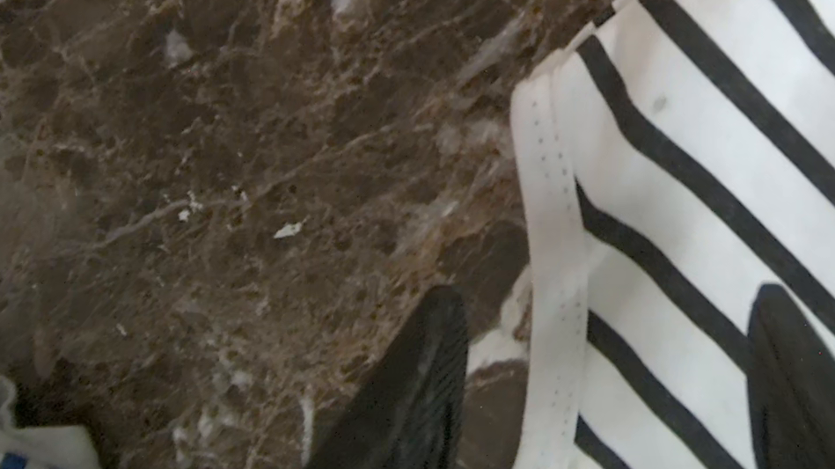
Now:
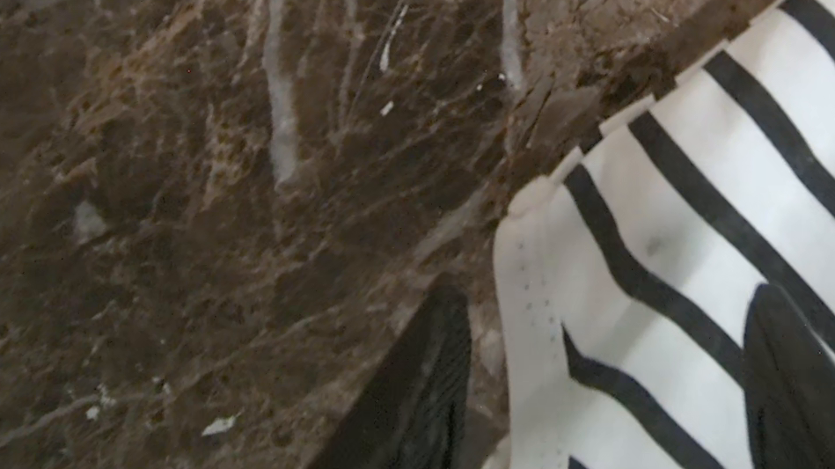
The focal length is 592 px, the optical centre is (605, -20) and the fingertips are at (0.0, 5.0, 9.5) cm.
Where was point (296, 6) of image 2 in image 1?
out of view
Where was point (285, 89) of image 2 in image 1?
out of view
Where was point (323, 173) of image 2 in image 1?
[375, 4]
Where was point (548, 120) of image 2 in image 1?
out of view
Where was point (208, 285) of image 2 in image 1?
[277, 105]
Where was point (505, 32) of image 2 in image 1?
out of view
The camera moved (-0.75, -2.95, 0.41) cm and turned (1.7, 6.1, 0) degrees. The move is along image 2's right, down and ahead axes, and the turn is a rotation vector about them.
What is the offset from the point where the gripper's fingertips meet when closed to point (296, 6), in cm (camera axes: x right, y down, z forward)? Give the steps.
Same point in image 1: out of view, so can't triangulate
Depth ≈ 12.8 cm
Right of the camera = (x − centre x) × depth / focal length = (296 − 605) × 12.8 / 592 = -6.7 cm
Down from the camera = (y − centre y) × depth / focal length = (6 − (-20)) × 12.8 / 592 = 0.6 cm
Offset = (right, down, depth) − fingertips = (-6.7, 0.6, 12.8) − (0.0, 5.0, 9.5) = (-6.7, -4.4, 3.3) cm
If I closed now, would that point be between the fingertips? no
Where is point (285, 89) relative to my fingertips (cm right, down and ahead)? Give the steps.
Same point in image 1: out of view, so can't triangulate
Depth ≈ 12.7 cm
Right of the camera = (x − centre x) × depth / focal length = (285 − 605) × 12.7 / 592 = -6.9 cm
Down from the camera = (y − centre y) × depth / focal length = (89 − (-20)) × 12.7 / 592 = 2.3 cm
Offset = (right, down, depth) − fingertips = (-6.9, 2.3, 12.7) − (0.0, 5.0, 9.5) = (-6.9, -2.7, 3.2) cm
If I closed now, would that point be between the fingertips? no
